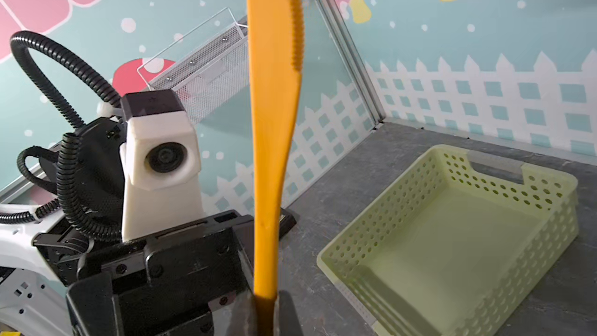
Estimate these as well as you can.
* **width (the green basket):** 0.29m.
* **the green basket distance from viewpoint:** 0.48m.
